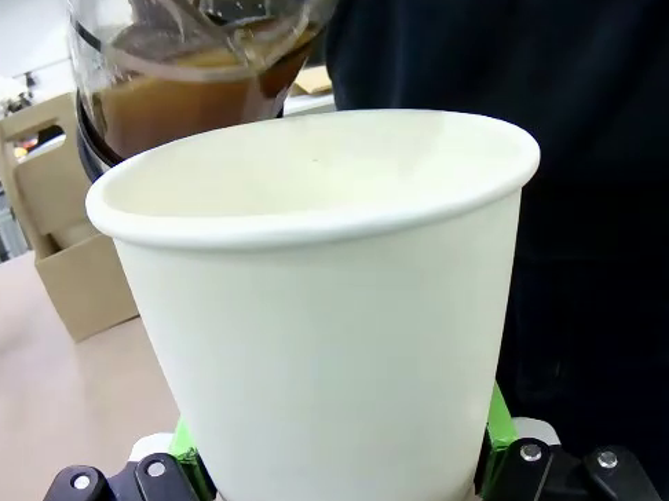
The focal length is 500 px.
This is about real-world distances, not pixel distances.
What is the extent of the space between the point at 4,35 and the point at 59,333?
559.0cm

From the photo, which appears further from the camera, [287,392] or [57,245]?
[57,245]

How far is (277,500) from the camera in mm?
91

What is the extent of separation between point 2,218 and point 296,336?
2.19 metres

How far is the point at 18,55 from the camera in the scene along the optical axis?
4.43 meters

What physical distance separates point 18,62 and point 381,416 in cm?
594.8

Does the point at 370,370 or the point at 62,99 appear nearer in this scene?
the point at 370,370

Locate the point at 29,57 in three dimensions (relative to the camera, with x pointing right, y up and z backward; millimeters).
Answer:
(-3318, 2125, -4512)

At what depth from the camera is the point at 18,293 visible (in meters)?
0.58

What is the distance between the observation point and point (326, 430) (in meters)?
0.08

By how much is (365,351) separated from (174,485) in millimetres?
55

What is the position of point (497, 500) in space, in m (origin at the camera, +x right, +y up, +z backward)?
(0.032, -0.049, -0.087)

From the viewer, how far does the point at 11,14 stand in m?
4.23

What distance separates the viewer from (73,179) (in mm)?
475

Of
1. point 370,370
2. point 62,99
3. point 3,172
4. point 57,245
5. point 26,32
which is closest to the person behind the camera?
point 370,370

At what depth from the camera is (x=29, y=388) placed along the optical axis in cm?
37.8

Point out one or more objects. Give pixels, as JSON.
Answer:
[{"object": "cup", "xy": [333, 331]}, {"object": "jug", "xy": [200, 32]}, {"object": "drink", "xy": [189, 103]}, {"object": "carrier", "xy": [70, 238]}]

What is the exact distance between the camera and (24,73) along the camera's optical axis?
4539 millimetres
